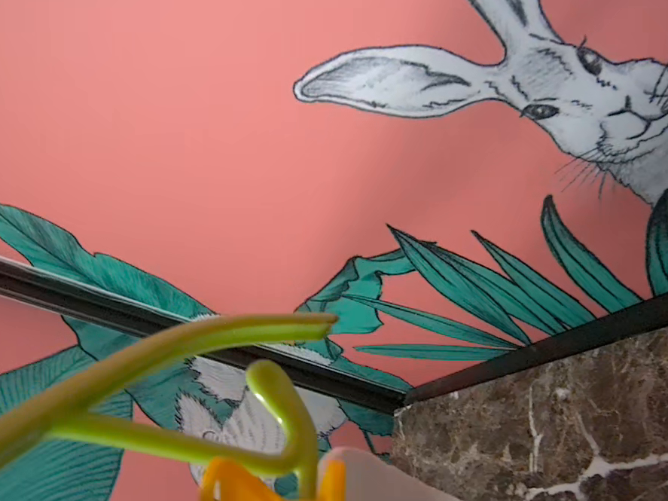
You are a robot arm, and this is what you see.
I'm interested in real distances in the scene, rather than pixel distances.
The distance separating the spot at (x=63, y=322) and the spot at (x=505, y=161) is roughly 0.581 meters.
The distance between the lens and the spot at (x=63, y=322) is 0.646 meters.
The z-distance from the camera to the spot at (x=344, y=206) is 0.389 meters.
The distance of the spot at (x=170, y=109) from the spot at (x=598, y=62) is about 0.255 meters.
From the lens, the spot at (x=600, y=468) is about 0.357 meters away.
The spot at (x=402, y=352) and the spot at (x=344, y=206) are 0.262 meters apart.
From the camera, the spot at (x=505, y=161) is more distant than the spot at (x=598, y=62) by 0.065 meters.
